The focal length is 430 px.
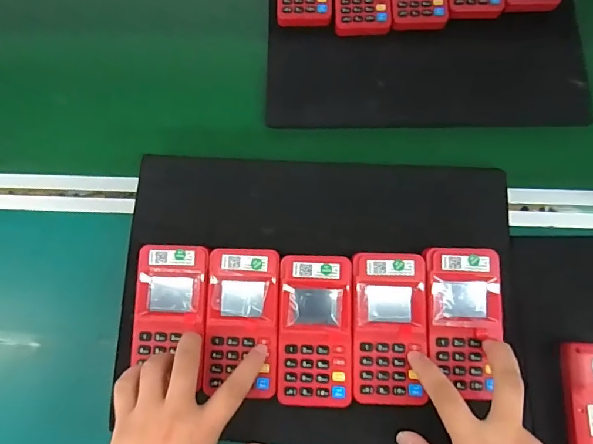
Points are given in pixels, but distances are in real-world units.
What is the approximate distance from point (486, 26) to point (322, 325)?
375 mm

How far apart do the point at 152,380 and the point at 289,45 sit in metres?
0.360

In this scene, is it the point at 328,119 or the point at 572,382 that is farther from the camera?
the point at 328,119

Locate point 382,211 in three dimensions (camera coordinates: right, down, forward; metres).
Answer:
(0.079, -0.011, 0.404)

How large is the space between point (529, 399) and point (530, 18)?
396 mm

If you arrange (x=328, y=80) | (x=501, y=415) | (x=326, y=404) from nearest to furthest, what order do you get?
1. (x=501, y=415)
2. (x=326, y=404)
3. (x=328, y=80)

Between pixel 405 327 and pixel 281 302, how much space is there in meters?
0.105

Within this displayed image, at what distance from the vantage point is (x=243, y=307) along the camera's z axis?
14.59 inches

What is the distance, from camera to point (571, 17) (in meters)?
0.482

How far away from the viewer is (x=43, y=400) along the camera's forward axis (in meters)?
0.890

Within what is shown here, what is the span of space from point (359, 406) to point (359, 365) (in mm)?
34

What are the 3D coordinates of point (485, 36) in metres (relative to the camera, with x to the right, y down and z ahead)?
(0.209, -0.206, 0.475)

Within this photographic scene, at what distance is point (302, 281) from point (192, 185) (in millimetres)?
139

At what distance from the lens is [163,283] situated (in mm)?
370

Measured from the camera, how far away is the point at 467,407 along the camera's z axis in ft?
1.045

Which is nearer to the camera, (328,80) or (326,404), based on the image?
(326,404)

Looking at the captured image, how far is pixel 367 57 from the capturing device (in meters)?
0.470

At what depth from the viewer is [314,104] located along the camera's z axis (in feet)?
1.533

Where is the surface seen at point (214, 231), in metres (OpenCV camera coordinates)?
(-0.078, 0.008, 0.400)

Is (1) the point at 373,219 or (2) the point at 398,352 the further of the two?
(1) the point at 373,219

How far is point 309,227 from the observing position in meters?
0.400

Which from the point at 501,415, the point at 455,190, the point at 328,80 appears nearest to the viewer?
the point at 501,415

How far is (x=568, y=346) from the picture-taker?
401 millimetres
